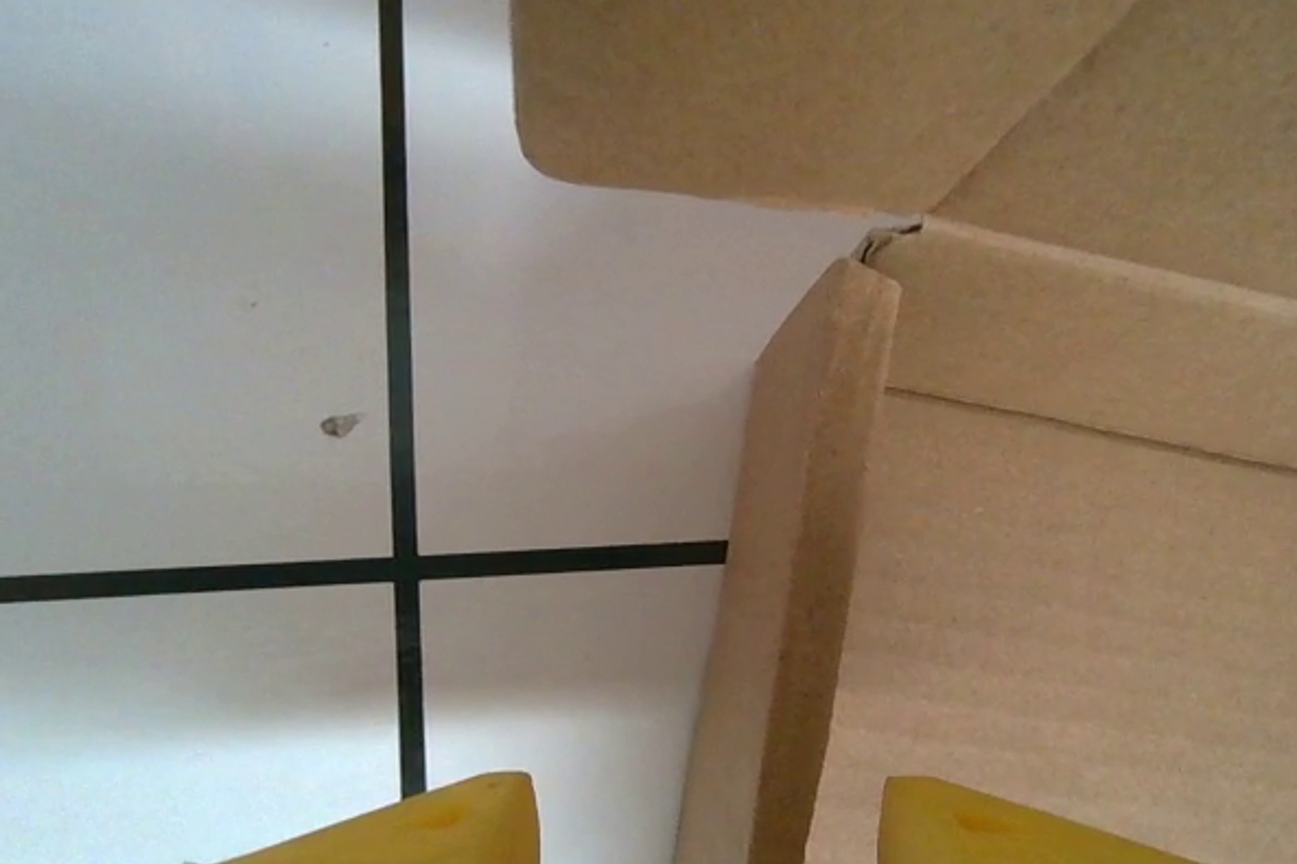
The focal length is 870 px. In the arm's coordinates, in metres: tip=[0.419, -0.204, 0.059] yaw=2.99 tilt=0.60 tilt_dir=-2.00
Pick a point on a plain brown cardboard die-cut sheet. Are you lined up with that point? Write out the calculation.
Plain brown cardboard die-cut sheet: at (1129, 633)
Going straight down, the gripper lands at: (649, 742)
Error right in the picture ≈ 0.087 m
Error up in the picture ≈ 0.017 m
Picture right, in the arm's axes = (cos(yaw), sin(yaw)) = (cos(2.99), sin(2.99)) = (-0.989, 0.151)
Picture up, in the arm's axes = (-sin(yaw), cos(yaw)) = (-0.151, -0.989)
Move = error right × picture right + error up × picture up = 0.087 × (-0.989, 0.151) + 0.017 × (-0.151, -0.989) = (-0.089, -0.004) m
New position = tip + move = (0.419, -0.204) + (-0.089, -0.004) = (0.330, -0.208) m
Distance to move = √((-0.089)² + (-0.004)²) = 0.089 m
Lined up (within 0.02 m)? 0.089 ≥ 0.02, so no
